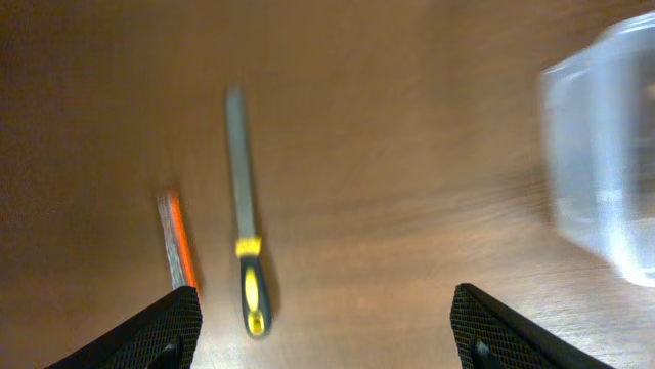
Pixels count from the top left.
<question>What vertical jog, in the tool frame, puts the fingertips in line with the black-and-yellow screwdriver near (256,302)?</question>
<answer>185 mm down</answer>
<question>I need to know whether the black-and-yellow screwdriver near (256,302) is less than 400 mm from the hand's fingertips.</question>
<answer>yes</answer>
